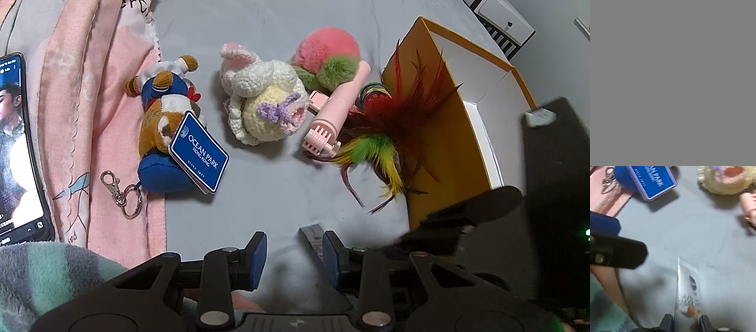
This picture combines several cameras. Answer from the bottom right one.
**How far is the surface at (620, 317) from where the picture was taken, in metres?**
0.16m

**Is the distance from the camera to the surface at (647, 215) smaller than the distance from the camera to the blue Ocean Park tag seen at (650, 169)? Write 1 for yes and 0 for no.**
0

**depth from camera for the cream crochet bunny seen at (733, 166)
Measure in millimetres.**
173mm

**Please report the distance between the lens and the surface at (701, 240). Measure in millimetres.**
220mm

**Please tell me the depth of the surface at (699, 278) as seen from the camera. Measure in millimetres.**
203mm

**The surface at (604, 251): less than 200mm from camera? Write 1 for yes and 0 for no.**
1

